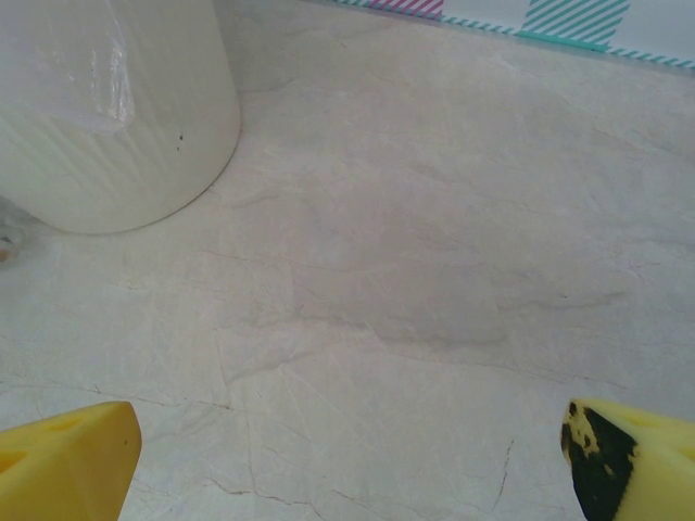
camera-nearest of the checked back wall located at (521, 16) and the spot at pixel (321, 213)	spot at pixel (321, 213)
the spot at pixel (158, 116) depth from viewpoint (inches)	11.2
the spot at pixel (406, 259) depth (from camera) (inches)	13.1
